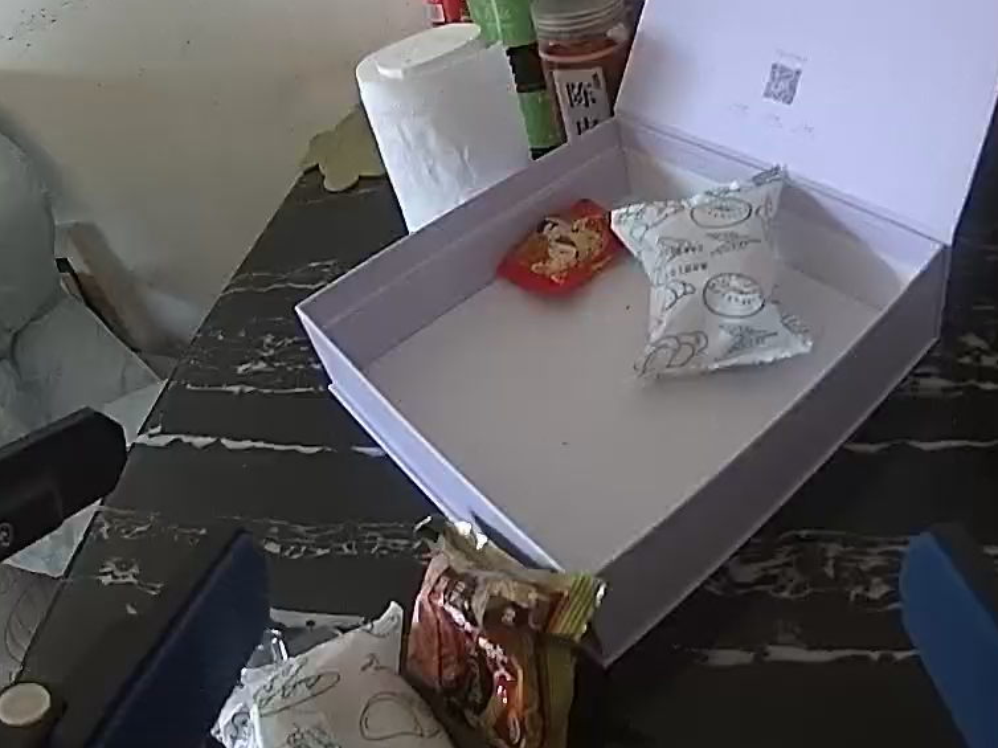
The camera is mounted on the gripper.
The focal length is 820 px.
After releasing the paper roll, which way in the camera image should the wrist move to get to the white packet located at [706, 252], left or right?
right
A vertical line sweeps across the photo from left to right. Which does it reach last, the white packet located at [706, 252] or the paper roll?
the white packet
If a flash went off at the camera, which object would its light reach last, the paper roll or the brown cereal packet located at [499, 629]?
the paper roll
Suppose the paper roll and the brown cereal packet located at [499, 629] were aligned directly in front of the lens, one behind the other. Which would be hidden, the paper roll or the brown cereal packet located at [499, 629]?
the paper roll
